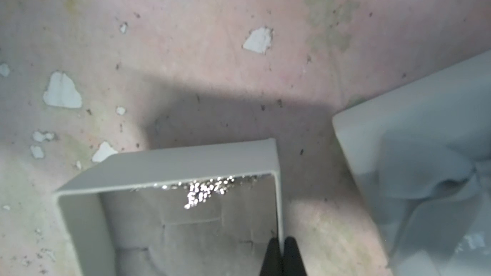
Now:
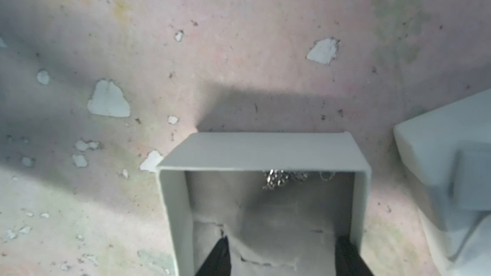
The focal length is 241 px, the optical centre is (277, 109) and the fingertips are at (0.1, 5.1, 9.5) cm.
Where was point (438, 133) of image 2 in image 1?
[366, 121]
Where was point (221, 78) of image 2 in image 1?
[164, 68]
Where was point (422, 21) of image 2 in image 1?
[351, 9]
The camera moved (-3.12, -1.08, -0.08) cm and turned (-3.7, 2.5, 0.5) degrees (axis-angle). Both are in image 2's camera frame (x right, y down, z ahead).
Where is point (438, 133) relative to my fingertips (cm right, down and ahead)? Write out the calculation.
Match in image 1: (366, 121)
Lens distortion: small
With the camera's turn undone = (366, 121) rotated by (3.7, -2.5, -0.5) degrees = (354, 105)
Parallax in x = 354 - 438 = -84 px
Pixels from centre = 354 - 277 = 77 px
Depth = (focal length * move right - pixels from centre * move ahead) / parallax = (241 * (-3.12) - 77 * (-0.08)) / (-84) = (-751.92 - (-6.16)) / (-84) = -745.76 / (-84) = 8.9 cm
Right of the camera = (x - centre x) * depth / focal length = (438 - 277) * 8.9 / 241 = 5.9 cm
Down from the camera = (y - centre y) * depth / focal length = (133 - 109) * 8.9 / 241 = 0.9 cm
Offset = (right, down, depth) - fingertips = (5.9, 0.9, 8.9) - (0.1, 5.1, 9.5) = (5.8, -4.2, -0.6) cm
Is that point where the fingertips would close? no
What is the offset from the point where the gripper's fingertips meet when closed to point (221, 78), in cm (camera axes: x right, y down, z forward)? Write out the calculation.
Match in image 1: (164, 68)
Lens distortion: small
With the camera's turn undone = (164, 68) rotated by (3.7, -2.5, -0.5) degrees = (149, 52)
Parallax in x = 149 - 221 = -72 px
Pixels from centre = 149 - 277 = -128 px
Depth = (focal length * move right - pixels from centre * move ahead) / parallax = (241 * (-3.12) - (-128) * (-0.08)) / (-72) = (-751.92 - 10.24) / (-72) = -762.16 / (-72) = 10.6 cm
Right of the camera = (x - centre x) * depth / focal length = (221 - 277) * 10.6 / 241 = -2.5 cm
Down from the camera = (y - centre y) * depth / focal length = (78 - 109) * 10.6 / 241 = -1.4 cm
Offset = (right, down, depth) - fingertips = (-2.5, -1.4, 10.6) - (0.1, 5.1, 9.5) = (-2.6, -6.5, 1.1) cm
Is that point where the fingertips would close? no
